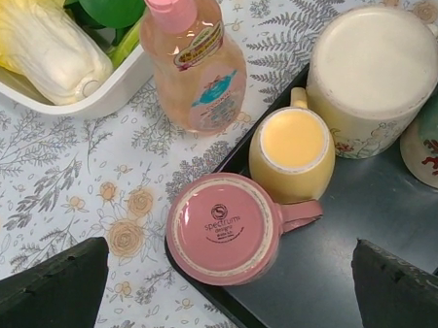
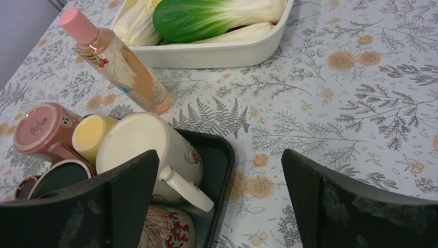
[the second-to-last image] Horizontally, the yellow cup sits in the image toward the right.
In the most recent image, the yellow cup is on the left.
